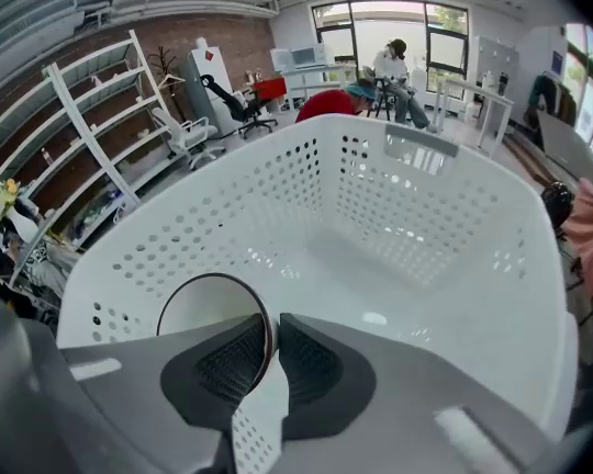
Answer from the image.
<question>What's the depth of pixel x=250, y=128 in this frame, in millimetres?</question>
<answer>~2326 mm.</answer>
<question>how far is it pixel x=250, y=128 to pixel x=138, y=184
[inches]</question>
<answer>~74.2 in.</answer>
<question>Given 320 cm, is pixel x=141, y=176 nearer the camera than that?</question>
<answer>Yes.</answer>
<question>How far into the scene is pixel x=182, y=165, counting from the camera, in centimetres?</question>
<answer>~203.4 cm.</answer>
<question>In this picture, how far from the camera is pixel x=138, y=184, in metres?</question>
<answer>~1.589 m.</answer>
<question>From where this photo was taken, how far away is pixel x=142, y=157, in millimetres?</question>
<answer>~1828 mm.</answer>
